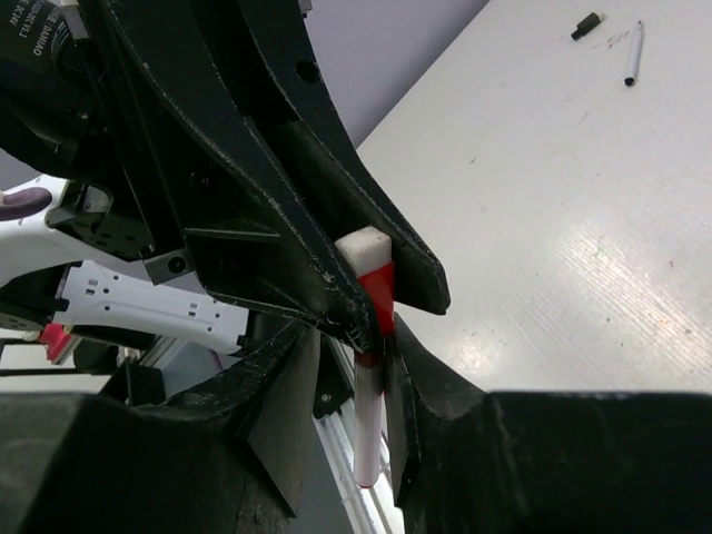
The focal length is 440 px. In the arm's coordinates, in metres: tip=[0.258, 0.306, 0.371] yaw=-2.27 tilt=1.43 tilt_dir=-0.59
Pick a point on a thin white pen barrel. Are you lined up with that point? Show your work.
Thin white pen barrel: pixel (369, 377)
Going straight down, the gripper lands at: (349, 318)
Error right in the picture ≈ 0.013 m
Error up in the picture ≈ -0.023 m
Picture right, in the arm's axes = (cos(yaw), sin(yaw)) = (cos(-2.27), sin(-2.27)) = (-0.644, -0.765)
Picture up, in the arm's axes = (-sin(yaw), cos(yaw)) = (0.765, -0.644)
Move = error right × picture right + error up × picture up = 0.013 × (-0.644, -0.765) + (-0.023) × (0.765, -0.644) = (-0.026, 0.005) m
Goal = tip + move = (0.258, 0.306) + (-0.026, 0.005) = (0.232, 0.311) m
Length of the move = √((-0.026)² + 0.005²) = 0.026 m
Lined up (within 0.02 m)? 0.026 ≥ 0.02, so no
